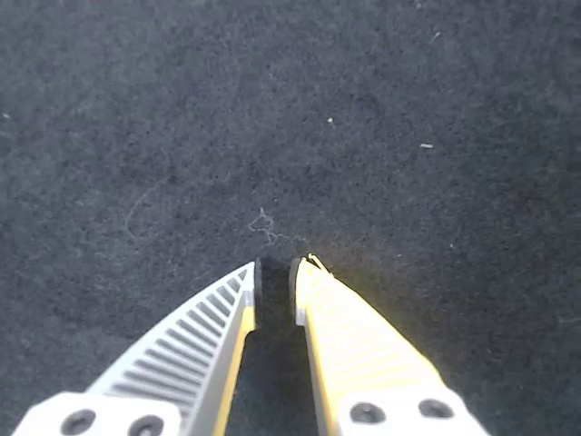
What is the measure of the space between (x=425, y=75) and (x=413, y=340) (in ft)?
0.264

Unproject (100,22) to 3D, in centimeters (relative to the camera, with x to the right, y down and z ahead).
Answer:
(-5.5, -5.7, 12.0)

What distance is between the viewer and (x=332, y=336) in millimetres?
95

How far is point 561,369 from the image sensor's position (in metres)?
0.130

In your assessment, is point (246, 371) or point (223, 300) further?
point (246, 371)

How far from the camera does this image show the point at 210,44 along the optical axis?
11.9cm

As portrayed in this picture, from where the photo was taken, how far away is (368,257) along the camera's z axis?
12.7cm

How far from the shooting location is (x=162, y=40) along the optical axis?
4.71 inches

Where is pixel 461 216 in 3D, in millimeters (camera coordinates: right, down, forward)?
(52, -1, 124)

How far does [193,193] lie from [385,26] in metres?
0.074

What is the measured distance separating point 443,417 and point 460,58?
0.095 metres

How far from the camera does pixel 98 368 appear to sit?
0.444 feet

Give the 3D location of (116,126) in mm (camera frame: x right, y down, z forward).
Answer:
(-52, -28, 124)

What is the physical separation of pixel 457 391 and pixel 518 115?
0.284ft

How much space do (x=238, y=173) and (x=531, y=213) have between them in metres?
0.089

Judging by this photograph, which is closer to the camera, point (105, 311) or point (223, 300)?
point (223, 300)

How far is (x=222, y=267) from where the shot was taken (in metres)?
0.128

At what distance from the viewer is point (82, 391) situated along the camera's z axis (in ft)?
0.447

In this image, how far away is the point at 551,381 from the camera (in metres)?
0.131

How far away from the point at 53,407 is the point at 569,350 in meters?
0.142
